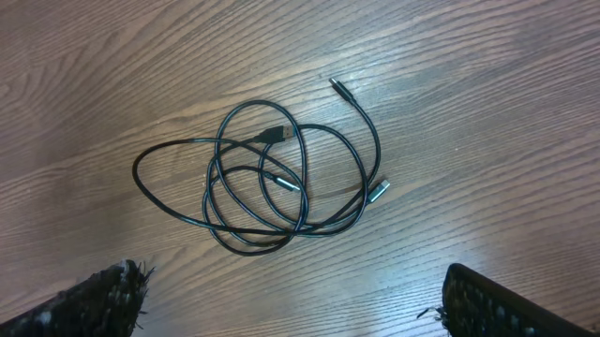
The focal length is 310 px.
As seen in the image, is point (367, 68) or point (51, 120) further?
point (51, 120)

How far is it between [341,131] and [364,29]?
0.358ft

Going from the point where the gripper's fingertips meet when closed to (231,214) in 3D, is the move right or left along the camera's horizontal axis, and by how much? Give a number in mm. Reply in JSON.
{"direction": "left", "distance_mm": 81}

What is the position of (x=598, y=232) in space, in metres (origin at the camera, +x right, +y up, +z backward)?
(0.300, -0.066, -0.301)

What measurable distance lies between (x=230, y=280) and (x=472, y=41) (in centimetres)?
38.4

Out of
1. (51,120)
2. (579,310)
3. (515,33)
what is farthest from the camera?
(51,120)

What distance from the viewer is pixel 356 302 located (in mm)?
358

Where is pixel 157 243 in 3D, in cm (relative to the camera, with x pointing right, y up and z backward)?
(-18.3, -10.1, -39.8)

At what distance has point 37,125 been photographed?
1.347 feet

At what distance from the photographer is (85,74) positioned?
38.7 cm

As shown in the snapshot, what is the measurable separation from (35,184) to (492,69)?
0.590m

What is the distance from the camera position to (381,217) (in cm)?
34.0

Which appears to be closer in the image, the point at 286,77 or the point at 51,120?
the point at 286,77

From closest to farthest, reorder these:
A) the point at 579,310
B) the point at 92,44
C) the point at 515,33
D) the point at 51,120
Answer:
1. the point at 515,33
2. the point at 579,310
3. the point at 92,44
4. the point at 51,120

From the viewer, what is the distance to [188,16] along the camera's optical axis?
1.155 ft

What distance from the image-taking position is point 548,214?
0.307 metres

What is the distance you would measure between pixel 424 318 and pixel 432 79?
267 millimetres

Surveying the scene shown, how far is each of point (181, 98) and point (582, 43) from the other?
0.418 metres

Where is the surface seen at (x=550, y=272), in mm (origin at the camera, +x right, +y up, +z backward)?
(264, -111, -314)

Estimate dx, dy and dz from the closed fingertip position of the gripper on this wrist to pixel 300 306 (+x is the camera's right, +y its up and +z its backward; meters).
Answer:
(0.004, -0.137, -0.277)

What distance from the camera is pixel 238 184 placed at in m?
0.366

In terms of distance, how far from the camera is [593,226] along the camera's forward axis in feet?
0.988

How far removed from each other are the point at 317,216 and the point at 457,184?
0.154 metres

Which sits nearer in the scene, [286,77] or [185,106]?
[286,77]

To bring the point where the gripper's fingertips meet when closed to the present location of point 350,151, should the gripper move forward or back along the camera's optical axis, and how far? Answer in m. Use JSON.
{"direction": "forward", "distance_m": 0.242}

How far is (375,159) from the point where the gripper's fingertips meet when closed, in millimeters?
257

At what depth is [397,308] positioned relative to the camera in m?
0.349
